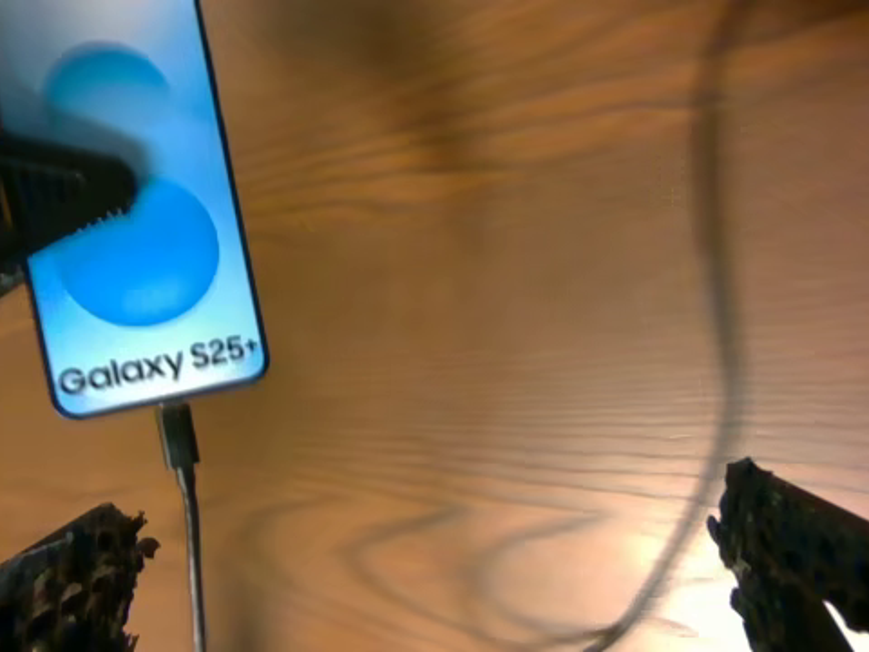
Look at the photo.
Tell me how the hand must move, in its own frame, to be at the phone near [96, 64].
left 10.6 cm / up 6.9 cm / forward 14.6 cm
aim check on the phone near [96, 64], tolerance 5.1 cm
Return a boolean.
false
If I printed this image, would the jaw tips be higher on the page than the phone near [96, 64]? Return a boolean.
false
